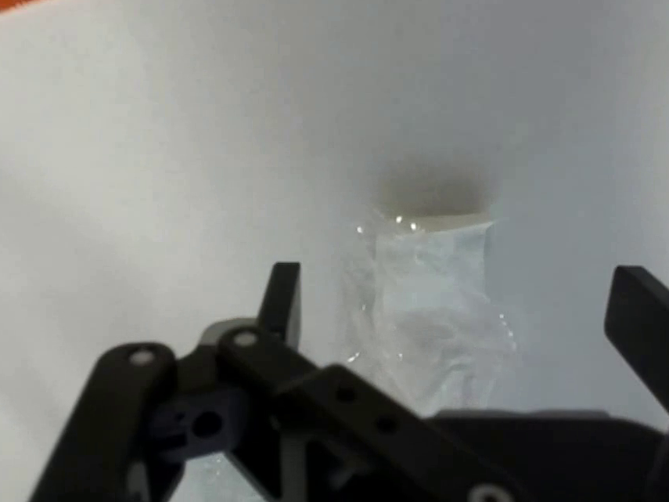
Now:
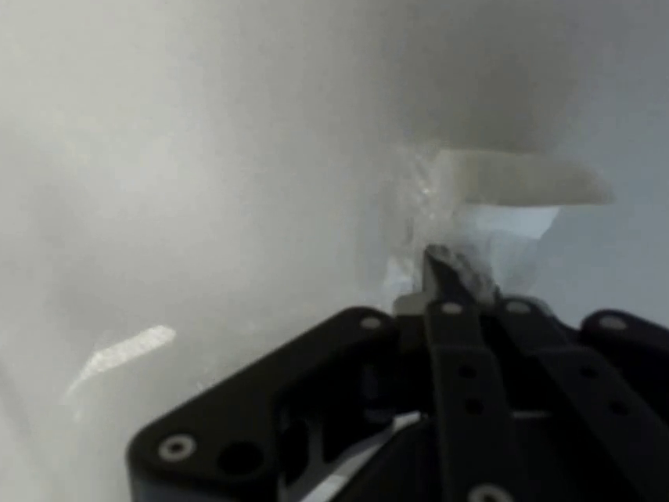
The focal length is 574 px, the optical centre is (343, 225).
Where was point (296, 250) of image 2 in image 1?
hidden
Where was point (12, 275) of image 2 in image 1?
hidden
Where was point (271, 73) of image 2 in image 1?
[328, 273]
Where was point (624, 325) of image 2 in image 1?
on the gripper
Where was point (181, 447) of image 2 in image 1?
on the gripper
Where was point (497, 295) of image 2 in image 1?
on the gripper
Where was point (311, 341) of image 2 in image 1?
on the gripper
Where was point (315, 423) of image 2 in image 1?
on the gripper
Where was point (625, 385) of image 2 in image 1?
on the gripper
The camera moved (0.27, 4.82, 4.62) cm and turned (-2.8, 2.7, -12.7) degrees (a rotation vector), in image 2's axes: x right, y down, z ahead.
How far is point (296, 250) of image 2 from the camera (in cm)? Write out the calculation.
Match in image 1: hidden, so can't triangulate
Estimated depth ~ 18.8 cm
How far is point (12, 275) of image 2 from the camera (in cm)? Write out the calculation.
Match in image 1: hidden, so can't triangulate
Estimated depth ~ 20.3 cm
